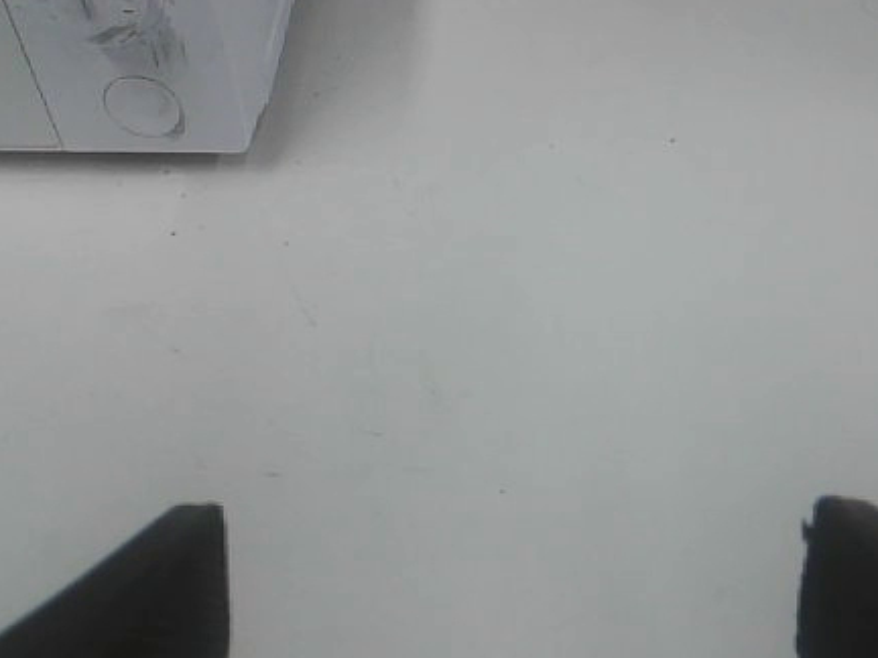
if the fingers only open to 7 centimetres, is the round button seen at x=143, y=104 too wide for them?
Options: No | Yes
No
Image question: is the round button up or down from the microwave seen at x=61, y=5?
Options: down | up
down
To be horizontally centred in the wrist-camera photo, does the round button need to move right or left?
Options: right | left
right
